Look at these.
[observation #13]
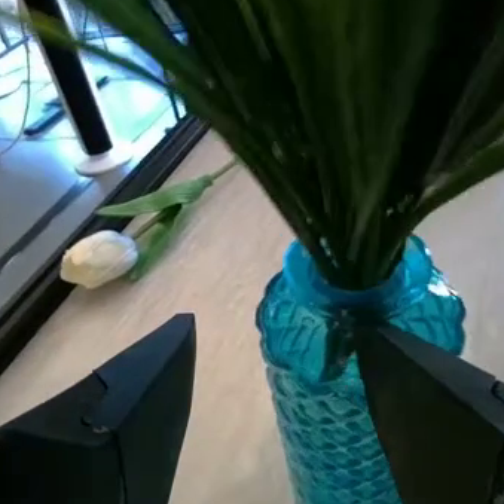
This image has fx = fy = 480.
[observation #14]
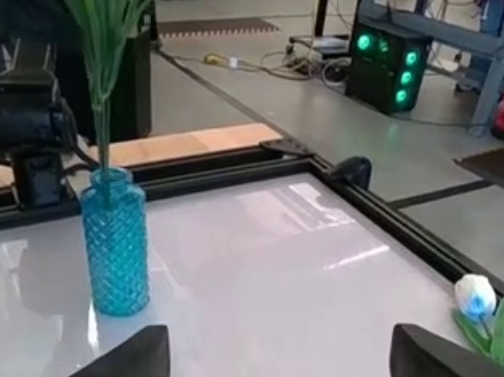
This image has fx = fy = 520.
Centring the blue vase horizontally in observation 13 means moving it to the left.
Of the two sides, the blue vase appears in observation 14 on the left.
